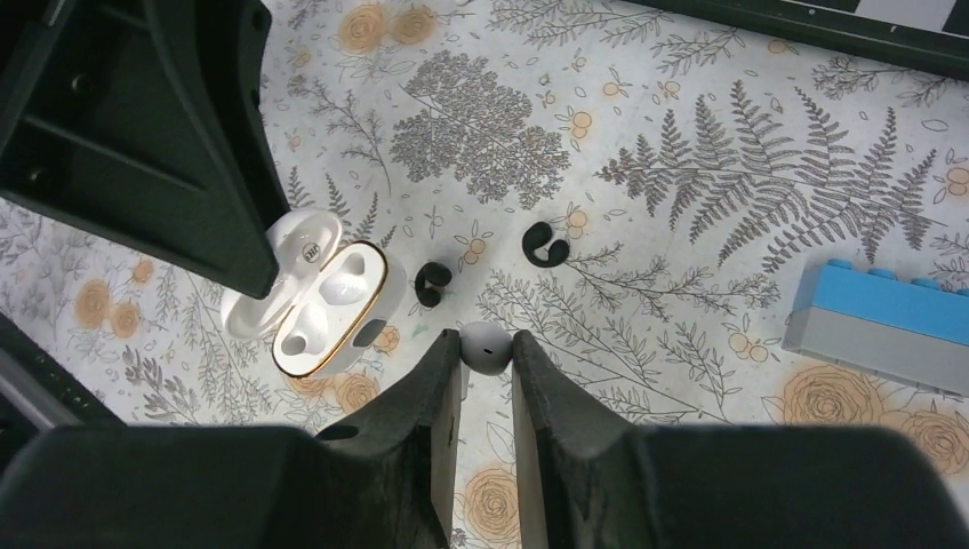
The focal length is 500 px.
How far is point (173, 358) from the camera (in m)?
0.357
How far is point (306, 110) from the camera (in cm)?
35.5
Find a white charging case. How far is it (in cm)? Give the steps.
Location: (331, 302)
Endpoints: (272, 354), (352, 242)
Size in the image = sqrt((352 - 272)**2 + (354 - 242)**2) = 138 px
Physical size ~ 4.6 cm
Distance = focal length * physical size / size in the image = 500 * 4.6 / 138 = 16.7 cm
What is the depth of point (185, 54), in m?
0.149
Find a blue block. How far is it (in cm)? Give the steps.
Location: (913, 308)
Endpoints: (881, 322), (890, 277)
Size in the image = sqrt((890 - 881)**2 + (322 - 277)**2) = 46 px
Physical size ~ 1.9 cm
Distance = focal length * physical size / size in the image = 500 * 1.9 / 46 = 20.7 cm
